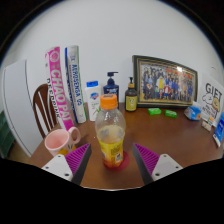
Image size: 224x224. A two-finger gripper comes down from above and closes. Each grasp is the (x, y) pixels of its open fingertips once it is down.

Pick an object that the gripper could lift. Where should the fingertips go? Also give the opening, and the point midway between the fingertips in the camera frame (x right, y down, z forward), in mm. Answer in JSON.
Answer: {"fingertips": [[147, 110], [154, 115]], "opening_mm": 76, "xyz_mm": [235, 8, 506]}

